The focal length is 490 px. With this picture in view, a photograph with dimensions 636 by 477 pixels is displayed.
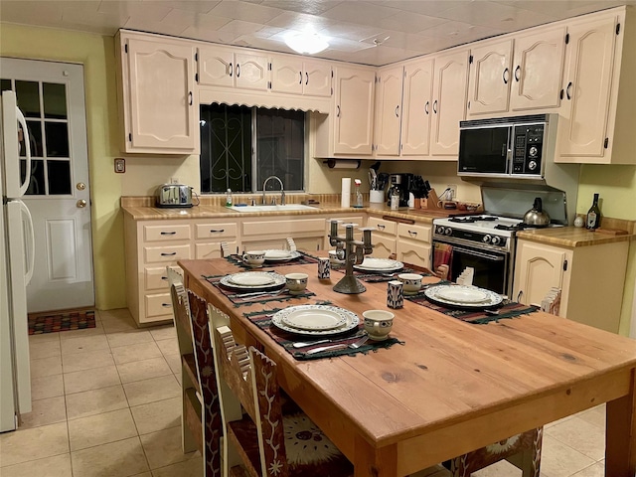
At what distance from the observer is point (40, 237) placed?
13.3 ft

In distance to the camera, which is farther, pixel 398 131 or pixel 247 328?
pixel 398 131

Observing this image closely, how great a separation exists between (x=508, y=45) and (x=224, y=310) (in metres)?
2.98

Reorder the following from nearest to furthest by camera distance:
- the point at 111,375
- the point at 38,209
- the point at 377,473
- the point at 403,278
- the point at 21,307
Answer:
the point at 377,473, the point at 403,278, the point at 21,307, the point at 111,375, the point at 38,209

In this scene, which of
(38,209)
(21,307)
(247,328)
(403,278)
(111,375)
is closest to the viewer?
(247,328)

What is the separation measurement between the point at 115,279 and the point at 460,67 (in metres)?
3.44

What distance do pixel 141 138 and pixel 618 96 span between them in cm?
336

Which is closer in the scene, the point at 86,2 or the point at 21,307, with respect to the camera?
the point at 21,307

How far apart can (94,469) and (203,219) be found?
2.08 m

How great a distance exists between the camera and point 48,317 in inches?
161

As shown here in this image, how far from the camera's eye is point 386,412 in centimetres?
110

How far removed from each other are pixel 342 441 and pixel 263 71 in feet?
12.3

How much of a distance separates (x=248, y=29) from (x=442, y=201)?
2291 mm

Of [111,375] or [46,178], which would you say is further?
[46,178]

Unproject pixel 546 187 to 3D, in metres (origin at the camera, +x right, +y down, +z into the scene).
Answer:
(1.72, -0.39, 3.70)

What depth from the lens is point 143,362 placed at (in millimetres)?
3297

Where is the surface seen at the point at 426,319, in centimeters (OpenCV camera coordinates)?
(38, 28, 171)

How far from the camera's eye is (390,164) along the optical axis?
17.5 ft

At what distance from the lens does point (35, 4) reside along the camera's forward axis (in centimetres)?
324

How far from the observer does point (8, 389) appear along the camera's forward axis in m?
2.40

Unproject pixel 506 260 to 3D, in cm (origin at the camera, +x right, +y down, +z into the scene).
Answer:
(129, 15, 336)

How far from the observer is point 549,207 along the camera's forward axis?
3709mm

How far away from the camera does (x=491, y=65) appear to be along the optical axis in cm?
373
